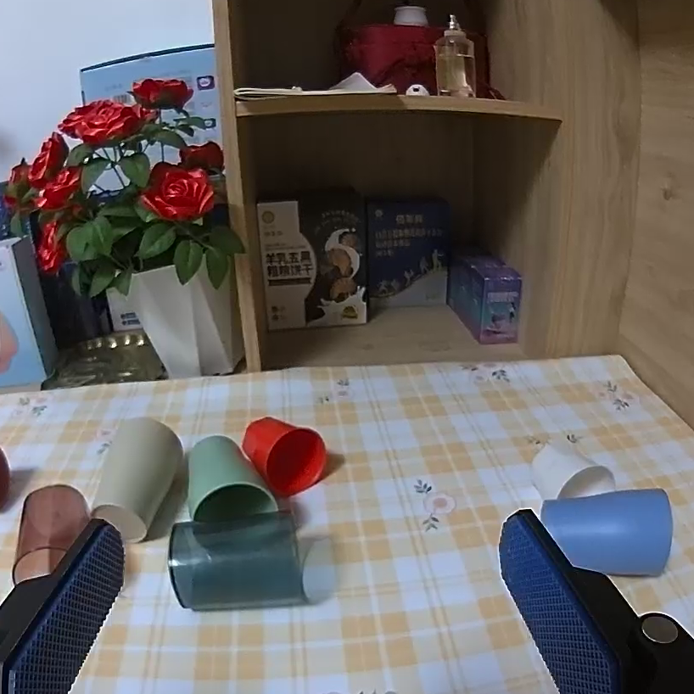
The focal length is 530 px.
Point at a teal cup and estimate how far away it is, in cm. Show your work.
Position in the image: (228, 489)
Edge pixels: (187, 485), (257, 472)
Size in pixels = sqrt((257 - 187)^2 + (485 - 472)^2) = 71 px
Actual size: about 5.9 cm
Depth = focal length * actual size / size in pixels = 530 * 5.9 / 71 = 44.0 cm
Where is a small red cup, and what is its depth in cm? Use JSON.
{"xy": [289, 455], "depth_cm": 50.0}
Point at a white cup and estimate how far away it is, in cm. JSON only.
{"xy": [562, 474], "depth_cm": 40.8}
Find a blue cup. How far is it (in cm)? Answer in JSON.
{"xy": [619, 531], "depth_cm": 33.6}
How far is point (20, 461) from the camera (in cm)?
55.5
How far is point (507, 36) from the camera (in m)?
0.626
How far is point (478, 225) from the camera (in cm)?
92.0
